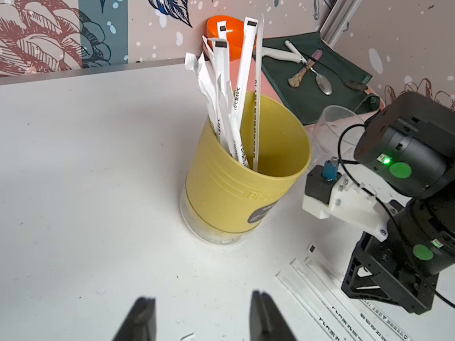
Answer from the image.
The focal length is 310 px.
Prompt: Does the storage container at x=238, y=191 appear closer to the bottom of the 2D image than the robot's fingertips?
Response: No.

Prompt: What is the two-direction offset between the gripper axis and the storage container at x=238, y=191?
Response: Move the gripper 34 millimetres right and 102 millimetres down.

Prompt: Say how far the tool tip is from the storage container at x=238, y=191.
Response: It's 216 millimetres.

